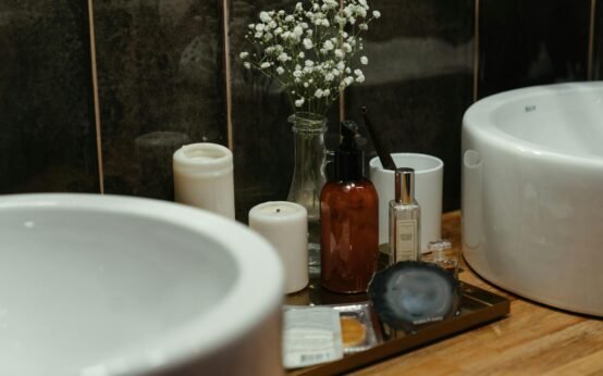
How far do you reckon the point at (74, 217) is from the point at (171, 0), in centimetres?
~39.9 cm
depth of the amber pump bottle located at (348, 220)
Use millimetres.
~1520 mm
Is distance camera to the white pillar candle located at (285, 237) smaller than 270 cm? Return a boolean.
true
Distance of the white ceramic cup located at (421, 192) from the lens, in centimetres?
~165.7 cm
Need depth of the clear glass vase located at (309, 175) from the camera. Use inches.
~63.3 in
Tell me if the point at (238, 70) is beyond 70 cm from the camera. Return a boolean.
true
